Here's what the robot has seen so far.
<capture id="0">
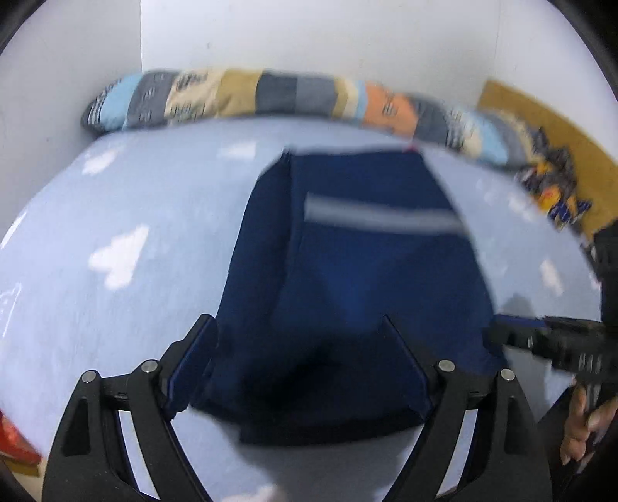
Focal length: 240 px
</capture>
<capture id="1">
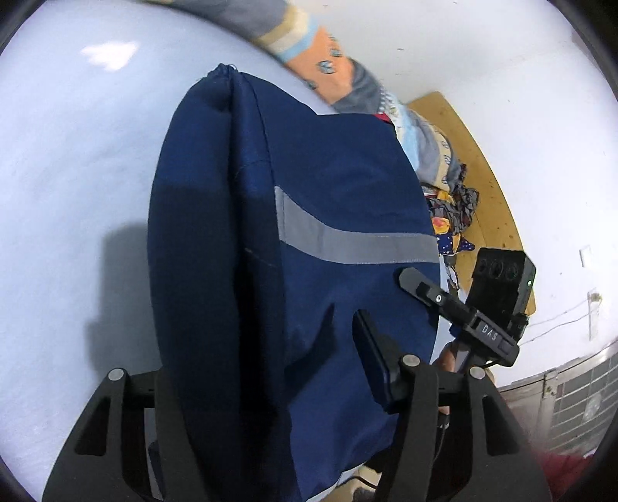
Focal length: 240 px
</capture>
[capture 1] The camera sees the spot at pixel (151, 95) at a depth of 6.3 inches.
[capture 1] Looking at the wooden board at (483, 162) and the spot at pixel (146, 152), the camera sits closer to the spot at pixel (146, 152).
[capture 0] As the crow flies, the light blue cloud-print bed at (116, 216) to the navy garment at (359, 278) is 12.8 inches.
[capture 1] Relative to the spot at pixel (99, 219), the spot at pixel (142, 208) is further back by 1.0 inches.
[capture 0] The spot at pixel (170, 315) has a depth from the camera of 7.2 inches.
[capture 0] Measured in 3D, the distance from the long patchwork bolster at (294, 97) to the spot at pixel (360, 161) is 16.1 inches.
